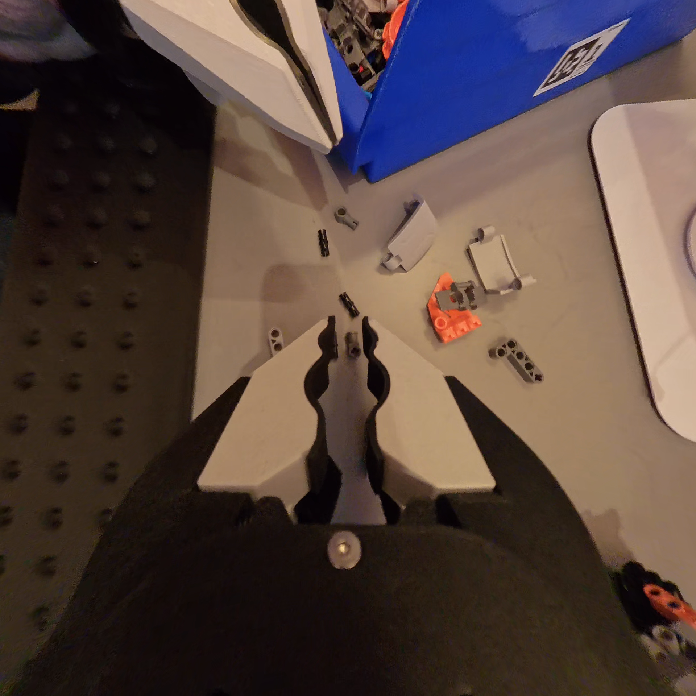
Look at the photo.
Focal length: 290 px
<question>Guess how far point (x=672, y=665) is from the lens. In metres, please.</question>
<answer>0.122 m</answer>
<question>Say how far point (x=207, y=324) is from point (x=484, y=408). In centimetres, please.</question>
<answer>15.6 cm</answer>
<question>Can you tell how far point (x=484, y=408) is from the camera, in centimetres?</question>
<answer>8.3 cm</answer>
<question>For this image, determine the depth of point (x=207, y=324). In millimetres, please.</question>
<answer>175 mm</answer>
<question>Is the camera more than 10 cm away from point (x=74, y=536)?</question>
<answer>yep</answer>
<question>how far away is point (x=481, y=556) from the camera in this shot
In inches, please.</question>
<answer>1.9 in</answer>
